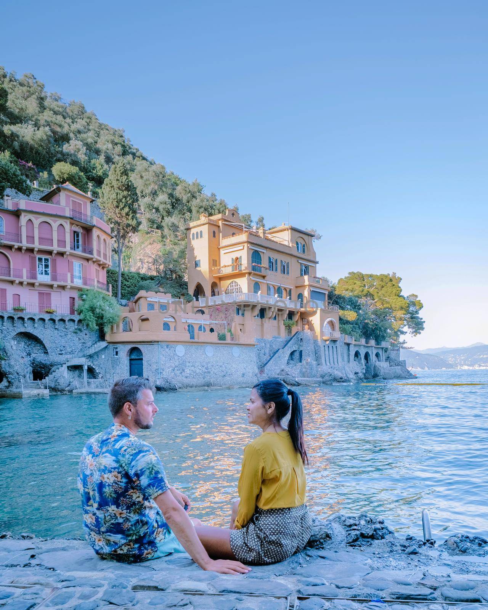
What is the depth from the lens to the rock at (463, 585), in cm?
279.3
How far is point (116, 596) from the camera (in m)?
2.611
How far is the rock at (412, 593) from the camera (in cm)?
263.5
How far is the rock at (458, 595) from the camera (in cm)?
259.8
